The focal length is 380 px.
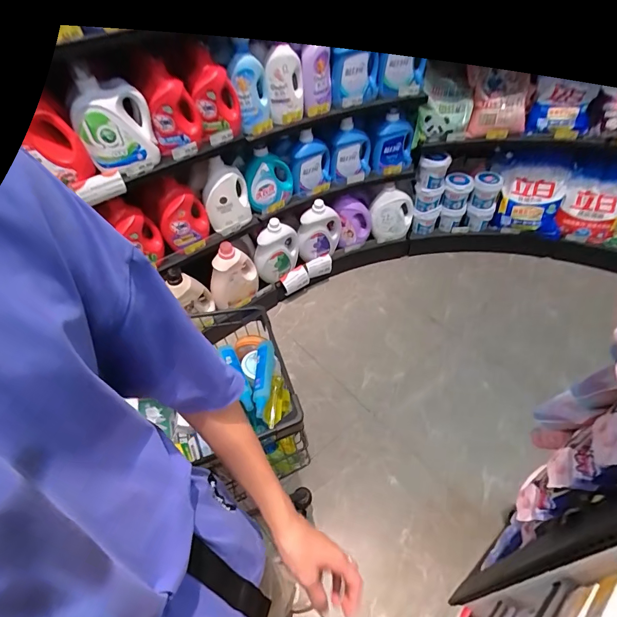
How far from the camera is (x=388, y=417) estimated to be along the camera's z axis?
1564 mm

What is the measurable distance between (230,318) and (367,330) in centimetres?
100.5

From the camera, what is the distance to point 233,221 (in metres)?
1.611

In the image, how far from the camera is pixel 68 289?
257 millimetres

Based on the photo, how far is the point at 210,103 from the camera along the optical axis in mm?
1267

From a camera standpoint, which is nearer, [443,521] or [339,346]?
[443,521]

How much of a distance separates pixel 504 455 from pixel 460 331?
23.71 inches

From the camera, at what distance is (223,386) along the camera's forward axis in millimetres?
420

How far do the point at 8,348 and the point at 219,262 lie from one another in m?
1.434

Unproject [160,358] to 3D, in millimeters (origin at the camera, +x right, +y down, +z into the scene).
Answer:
(-145, 49, 373)

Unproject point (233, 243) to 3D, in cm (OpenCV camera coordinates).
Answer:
(-31.3, -27.0, 159.6)

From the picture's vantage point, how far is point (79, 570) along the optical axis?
0.806 ft

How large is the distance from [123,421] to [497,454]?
4.762 ft

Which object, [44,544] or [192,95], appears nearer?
[44,544]

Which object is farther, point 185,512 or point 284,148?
point 284,148

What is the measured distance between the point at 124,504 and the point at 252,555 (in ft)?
0.819

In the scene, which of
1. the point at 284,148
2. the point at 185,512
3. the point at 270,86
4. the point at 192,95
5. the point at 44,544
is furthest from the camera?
the point at 284,148

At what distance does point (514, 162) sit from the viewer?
6.384 ft

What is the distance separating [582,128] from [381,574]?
6.756ft

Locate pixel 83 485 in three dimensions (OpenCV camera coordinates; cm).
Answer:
(-16.5, 12.9, 27.9)

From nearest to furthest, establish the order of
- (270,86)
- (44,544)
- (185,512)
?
(44,544) < (185,512) < (270,86)

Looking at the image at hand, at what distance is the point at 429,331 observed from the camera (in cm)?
185.0

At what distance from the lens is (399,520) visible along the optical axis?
134.4 centimetres
